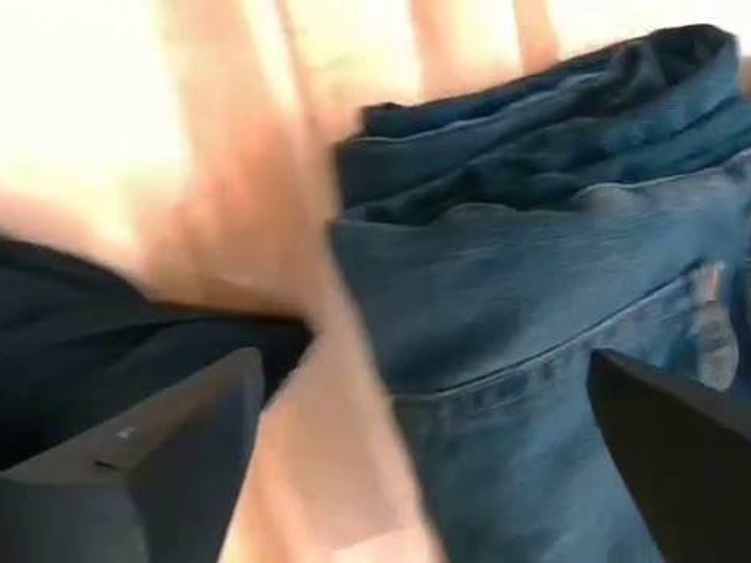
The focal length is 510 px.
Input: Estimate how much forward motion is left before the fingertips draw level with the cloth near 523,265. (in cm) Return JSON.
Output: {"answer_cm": 5.6}
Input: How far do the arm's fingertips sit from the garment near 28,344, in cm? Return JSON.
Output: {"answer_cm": 16.3}
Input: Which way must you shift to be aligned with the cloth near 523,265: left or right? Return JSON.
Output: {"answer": "right"}
